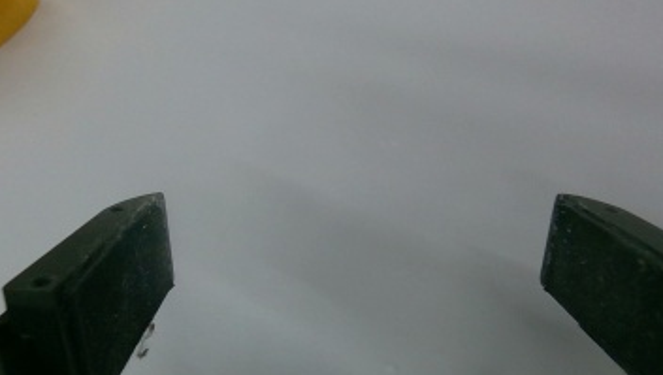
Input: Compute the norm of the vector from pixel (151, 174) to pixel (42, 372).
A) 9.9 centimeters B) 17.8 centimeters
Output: A
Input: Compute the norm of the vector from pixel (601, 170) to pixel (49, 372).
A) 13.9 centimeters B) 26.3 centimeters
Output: A
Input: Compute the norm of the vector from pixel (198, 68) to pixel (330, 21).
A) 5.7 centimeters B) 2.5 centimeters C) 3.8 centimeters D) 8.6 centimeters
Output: A
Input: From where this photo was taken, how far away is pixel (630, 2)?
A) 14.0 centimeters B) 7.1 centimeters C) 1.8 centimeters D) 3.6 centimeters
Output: A
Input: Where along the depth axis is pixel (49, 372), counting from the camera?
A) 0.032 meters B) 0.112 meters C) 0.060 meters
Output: C
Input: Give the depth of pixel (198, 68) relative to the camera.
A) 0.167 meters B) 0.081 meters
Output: A
